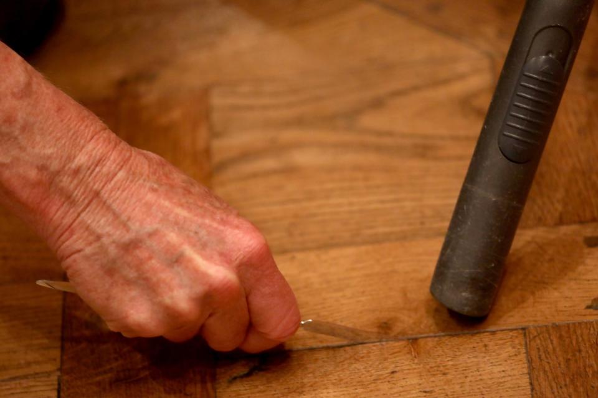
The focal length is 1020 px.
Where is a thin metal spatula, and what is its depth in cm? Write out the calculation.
Location: (304, 324)
Endpoints: (35, 282), (387, 339)
Apparent span = sqrt((387 - 35)**2 + (339 - 282)**2) = 357 px
Physical span ~ 20.0 cm
Depth = focal length * physical span / apparent span = 1020 * 20.0 / 357 = 57.1 cm
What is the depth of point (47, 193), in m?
0.521
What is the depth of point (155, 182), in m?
0.529
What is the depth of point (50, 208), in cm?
52.3
